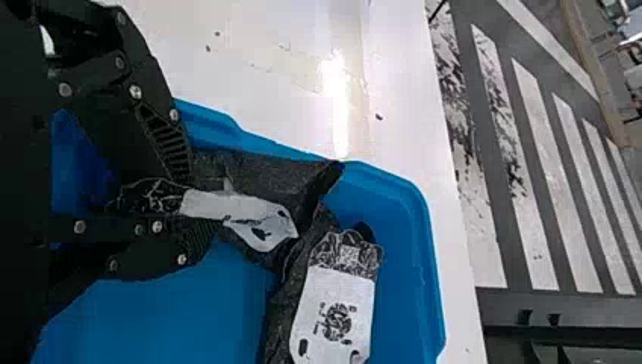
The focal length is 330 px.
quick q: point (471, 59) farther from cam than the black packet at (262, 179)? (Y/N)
Y
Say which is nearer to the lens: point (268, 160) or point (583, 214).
point (268, 160)
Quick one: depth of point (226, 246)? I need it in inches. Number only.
9
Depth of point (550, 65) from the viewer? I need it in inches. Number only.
162
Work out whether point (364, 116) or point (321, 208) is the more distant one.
point (364, 116)
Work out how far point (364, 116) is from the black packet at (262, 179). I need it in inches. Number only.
8
